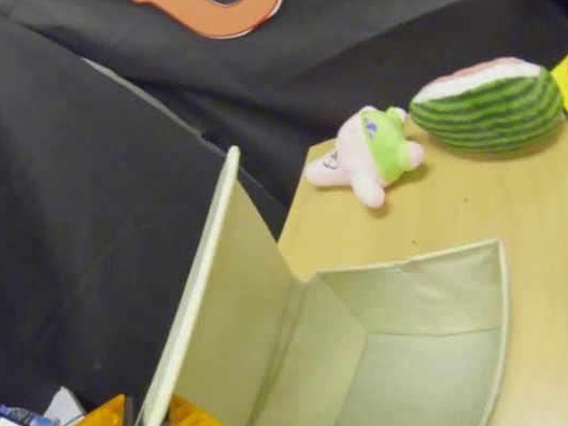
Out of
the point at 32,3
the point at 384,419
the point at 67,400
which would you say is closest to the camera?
the point at 384,419

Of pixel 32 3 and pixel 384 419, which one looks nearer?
pixel 384 419

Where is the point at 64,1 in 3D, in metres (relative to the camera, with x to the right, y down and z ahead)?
(-0.474, -0.686, 0.622)

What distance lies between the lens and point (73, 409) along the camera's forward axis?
682mm

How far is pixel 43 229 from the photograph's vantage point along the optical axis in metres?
0.731

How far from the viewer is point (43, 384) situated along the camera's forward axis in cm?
70.5

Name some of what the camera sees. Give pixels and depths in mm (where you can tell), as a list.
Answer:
- table (557, 194)
- watermelon-slice toy (487, 105)
- storage box (408, 375): 349 mm
- plush toy (370, 153): 577 mm
- pale wooden worktop (450, 203)

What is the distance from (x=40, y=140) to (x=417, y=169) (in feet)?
2.893

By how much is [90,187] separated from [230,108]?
452 millimetres

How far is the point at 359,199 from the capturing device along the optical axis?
0.622m

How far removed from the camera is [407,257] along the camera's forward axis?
1.667ft

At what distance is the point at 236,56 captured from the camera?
75.4 centimetres

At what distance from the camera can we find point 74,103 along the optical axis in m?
0.768

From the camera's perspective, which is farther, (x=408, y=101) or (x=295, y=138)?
(x=295, y=138)

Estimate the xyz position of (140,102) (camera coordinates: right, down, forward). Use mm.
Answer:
(-374, -369, 879)

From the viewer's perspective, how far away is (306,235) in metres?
0.706

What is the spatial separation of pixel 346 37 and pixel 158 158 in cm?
63.5

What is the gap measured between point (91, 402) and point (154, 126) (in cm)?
98.4
